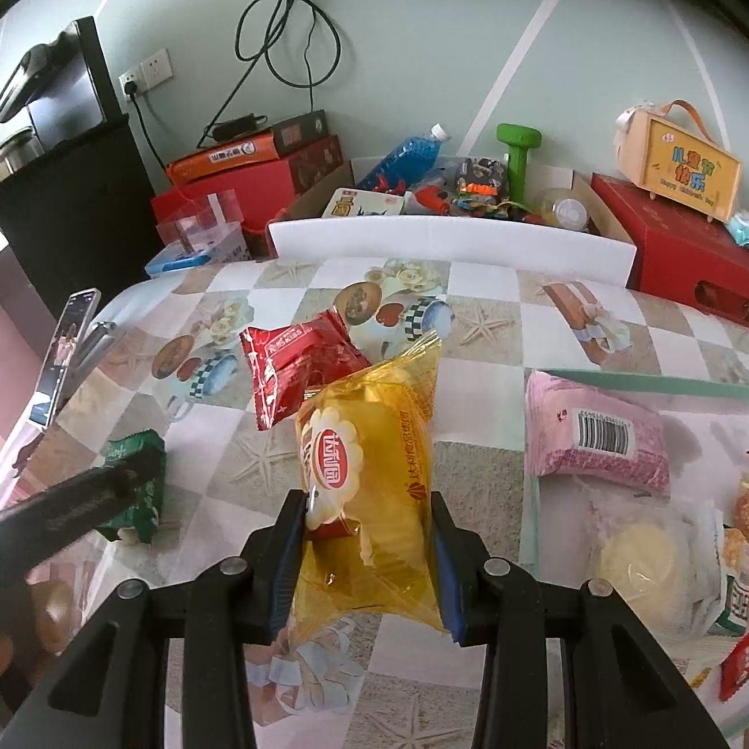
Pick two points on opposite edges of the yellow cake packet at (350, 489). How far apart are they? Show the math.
Real span ≈ 4.0 cm
Edge pixels: (304, 490), (430, 489)
Span in pixels = √((430 − 304)² + (490 − 489)²) = 126 px
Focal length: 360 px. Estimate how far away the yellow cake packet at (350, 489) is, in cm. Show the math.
Depth = focal length × real span ÷ span in pixels = 360 × 4.0 ÷ 126 = 11.4 cm
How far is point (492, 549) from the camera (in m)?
0.161
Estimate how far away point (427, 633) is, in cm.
14.1
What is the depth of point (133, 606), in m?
0.057
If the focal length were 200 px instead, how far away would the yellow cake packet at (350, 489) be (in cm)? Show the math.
Depth = focal length × real span ÷ span in pixels = 200 × 4.0 ÷ 126 = 6.3 cm
